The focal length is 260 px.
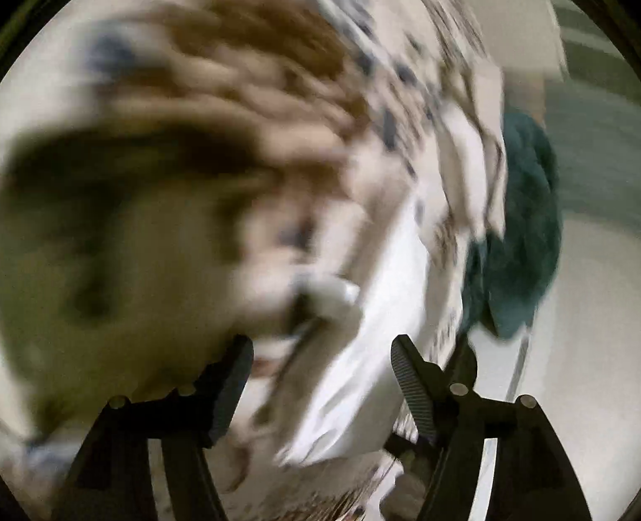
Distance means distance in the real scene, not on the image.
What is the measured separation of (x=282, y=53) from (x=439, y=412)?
0.510ft

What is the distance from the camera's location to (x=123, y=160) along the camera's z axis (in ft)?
0.200

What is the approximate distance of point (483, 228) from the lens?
0.395 metres

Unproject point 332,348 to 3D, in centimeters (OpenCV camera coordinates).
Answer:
(0.7, 5.3, 14.8)

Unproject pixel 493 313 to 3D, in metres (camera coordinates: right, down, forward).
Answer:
(0.624, 0.188, 0.764)

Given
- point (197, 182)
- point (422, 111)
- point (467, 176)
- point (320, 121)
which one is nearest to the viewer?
point (197, 182)

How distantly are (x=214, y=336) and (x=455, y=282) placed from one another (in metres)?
0.556

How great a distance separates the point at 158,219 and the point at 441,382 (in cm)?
11.4

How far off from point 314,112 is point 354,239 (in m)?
0.083

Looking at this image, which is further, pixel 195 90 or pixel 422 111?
pixel 422 111

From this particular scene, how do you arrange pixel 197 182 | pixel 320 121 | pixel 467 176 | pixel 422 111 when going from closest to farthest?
pixel 197 182 < pixel 320 121 < pixel 422 111 < pixel 467 176

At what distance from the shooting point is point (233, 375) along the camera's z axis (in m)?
0.083

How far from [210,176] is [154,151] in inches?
0.96

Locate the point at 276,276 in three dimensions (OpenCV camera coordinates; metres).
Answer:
(-0.021, 0.007, 0.119)

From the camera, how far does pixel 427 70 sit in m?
0.230

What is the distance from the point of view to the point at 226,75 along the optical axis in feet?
0.247

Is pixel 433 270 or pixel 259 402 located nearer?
pixel 259 402

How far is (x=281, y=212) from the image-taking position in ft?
0.374

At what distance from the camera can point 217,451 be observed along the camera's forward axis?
4.17 inches

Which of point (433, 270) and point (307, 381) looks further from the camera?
point (433, 270)

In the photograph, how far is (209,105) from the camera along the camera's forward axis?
0.076 meters

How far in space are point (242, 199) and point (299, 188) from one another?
3.2cm

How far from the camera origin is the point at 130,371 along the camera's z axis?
0.070 m
